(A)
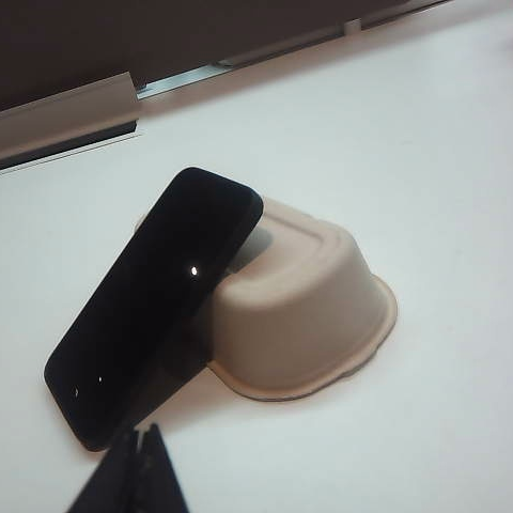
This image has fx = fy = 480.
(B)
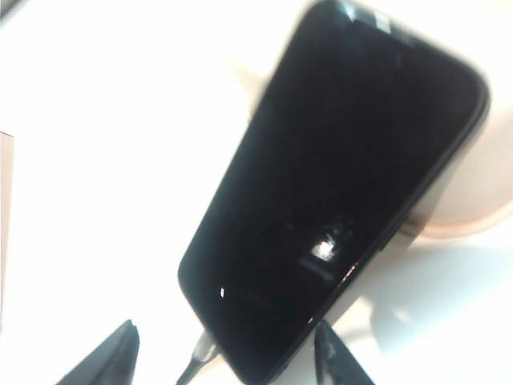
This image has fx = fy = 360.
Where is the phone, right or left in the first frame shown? Left
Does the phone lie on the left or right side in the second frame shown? Right
